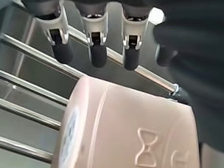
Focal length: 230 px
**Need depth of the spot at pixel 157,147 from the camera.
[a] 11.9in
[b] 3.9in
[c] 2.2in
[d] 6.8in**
[b]

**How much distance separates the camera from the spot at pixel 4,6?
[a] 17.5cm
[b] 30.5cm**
[a]

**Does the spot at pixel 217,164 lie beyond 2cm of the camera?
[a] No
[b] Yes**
[b]

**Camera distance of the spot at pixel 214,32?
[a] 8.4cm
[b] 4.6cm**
[b]

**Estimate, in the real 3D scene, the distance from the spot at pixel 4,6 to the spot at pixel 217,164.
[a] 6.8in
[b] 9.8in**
[a]

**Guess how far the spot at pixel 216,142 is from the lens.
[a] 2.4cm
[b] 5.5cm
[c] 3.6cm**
[b]

